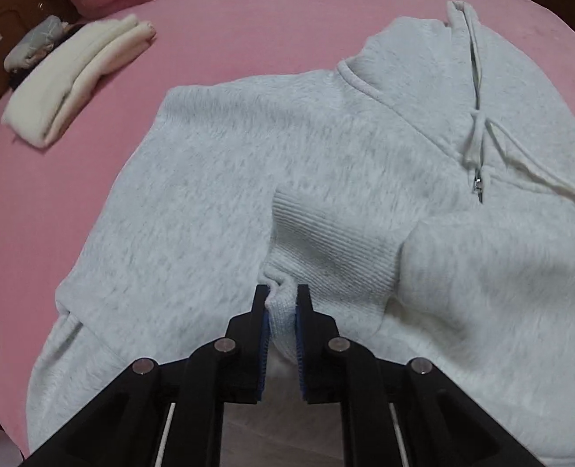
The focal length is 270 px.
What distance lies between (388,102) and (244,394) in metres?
0.217

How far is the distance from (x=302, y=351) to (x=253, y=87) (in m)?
0.194

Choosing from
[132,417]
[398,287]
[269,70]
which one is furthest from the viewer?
[269,70]

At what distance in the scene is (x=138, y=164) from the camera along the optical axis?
0.638 ft

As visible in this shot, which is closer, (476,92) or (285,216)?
(285,216)

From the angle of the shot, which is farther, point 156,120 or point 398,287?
point 156,120

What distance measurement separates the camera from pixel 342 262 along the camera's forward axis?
0.124 metres

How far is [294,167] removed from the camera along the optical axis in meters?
0.167

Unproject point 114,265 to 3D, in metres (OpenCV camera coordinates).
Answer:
(-0.122, 0.023, 0.162)

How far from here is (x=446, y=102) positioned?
195 mm

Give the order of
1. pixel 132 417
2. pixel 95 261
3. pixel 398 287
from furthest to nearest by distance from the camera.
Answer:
1. pixel 95 261
2. pixel 398 287
3. pixel 132 417

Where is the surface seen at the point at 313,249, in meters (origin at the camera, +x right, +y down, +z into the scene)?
(0.013, 0.008, 0.129)

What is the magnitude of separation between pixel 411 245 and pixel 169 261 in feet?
0.461

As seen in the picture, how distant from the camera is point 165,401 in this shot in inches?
2.55

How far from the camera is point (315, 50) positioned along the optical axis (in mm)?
257

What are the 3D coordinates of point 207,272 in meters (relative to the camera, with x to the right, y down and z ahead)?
(-0.047, 0.023, 0.154)

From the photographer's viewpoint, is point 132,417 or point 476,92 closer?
point 132,417

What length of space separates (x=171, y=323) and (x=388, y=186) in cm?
15.2

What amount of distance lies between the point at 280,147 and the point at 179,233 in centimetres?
8.8

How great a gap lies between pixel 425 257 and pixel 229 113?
0.167 meters

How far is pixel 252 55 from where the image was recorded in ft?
0.860

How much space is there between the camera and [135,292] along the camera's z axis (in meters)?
0.153

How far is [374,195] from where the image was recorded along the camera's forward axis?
0.495ft
